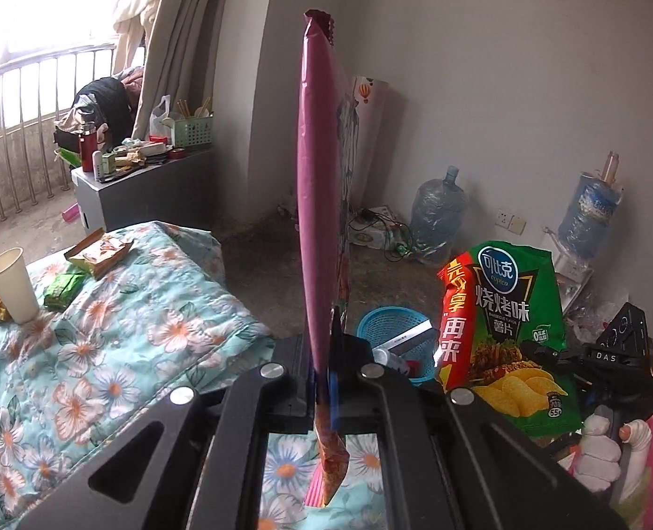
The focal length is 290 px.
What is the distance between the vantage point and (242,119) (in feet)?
3.683

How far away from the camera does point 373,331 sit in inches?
32.09

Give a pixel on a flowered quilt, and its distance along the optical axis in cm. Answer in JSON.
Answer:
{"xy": [101, 349], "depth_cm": 24.7}

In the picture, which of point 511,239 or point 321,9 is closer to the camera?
point 321,9

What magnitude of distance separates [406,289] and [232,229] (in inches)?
34.91

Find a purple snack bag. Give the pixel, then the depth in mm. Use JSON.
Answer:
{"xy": [318, 208], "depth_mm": 76}

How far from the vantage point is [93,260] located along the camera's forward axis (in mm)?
326

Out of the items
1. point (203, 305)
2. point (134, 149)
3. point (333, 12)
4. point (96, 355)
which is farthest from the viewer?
point (333, 12)

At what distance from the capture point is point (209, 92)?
1.134m

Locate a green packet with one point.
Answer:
(63, 288)

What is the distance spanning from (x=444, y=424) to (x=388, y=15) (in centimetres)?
173.0

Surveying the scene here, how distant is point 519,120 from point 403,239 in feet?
2.971

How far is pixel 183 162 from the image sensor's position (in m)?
1.002

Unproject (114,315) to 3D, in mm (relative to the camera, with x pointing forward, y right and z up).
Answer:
(283, -261, -68)

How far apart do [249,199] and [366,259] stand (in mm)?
645

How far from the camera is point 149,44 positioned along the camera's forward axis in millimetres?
773

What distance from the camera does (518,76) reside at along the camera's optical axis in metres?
0.961

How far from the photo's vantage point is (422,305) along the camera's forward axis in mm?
1174

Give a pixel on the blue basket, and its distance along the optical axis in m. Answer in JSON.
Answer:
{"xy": [396, 321], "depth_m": 0.831}

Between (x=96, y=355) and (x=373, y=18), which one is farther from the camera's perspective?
(x=373, y=18)

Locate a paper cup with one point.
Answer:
(11,284)

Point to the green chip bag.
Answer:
(504,316)

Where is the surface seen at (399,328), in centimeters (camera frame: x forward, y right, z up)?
(83.8, 22.0, -19.2)
